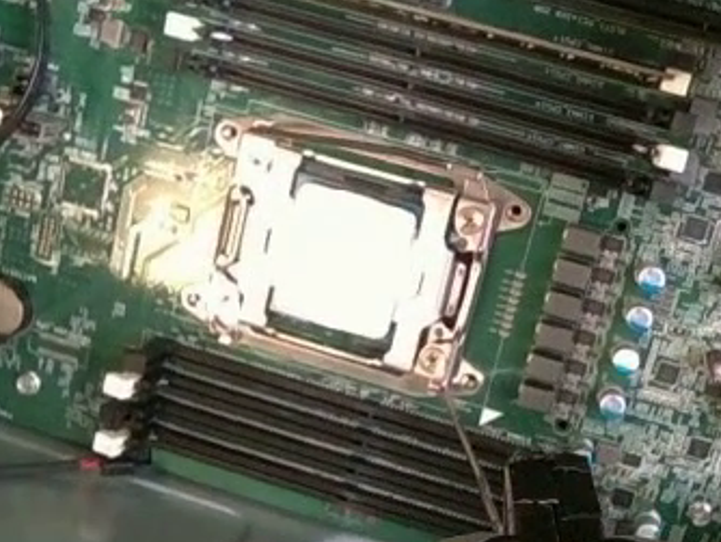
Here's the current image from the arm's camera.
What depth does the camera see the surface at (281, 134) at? Close to 264 mm.
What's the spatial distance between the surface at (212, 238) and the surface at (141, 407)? Straight line: 60 mm.
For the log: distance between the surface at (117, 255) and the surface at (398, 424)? About 110 mm.
